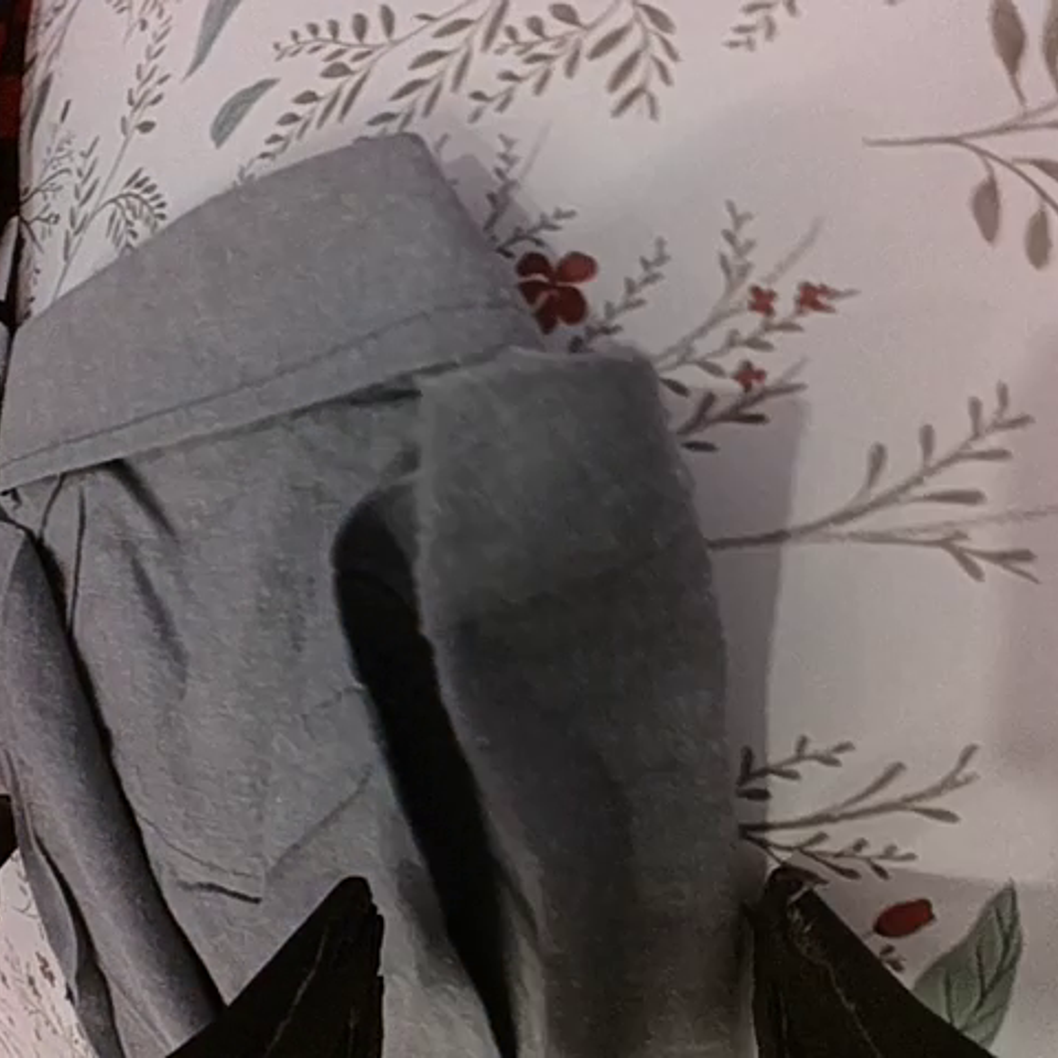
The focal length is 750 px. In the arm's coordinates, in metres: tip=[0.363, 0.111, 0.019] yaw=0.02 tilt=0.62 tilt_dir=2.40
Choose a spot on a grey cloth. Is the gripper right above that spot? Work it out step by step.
Grey cloth: pixel (340, 571)
Spot straight below the gripper: (567, 909)
Error right in the picture ≈ -0.042 m
Error up in the picture ≈ 0.045 m
Picture right, in the arm's axes = (cos(yaw), sin(yaw)) = (cos(0.02), sin(0.02)) = (1.000, 0.020)
Picture up, in the arm's axes = (-sin(yaw), cos(yaw)) = (-0.020, 1.000)
Move = error right × picture right + error up × picture up = -0.042 × (1.000, 0.020) + 0.045 × (-0.020, 1.000) = (-0.043, 0.044) m
New position = tip + move = (0.363, 0.111) + (-0.043, 0.044) = (0.320, 0.155) m
Distance to move = √((-0.043)² + 0.044²) = 0.062 m
Lined up (within 0.02 m)? 0.062 ≥ 0.02, so no
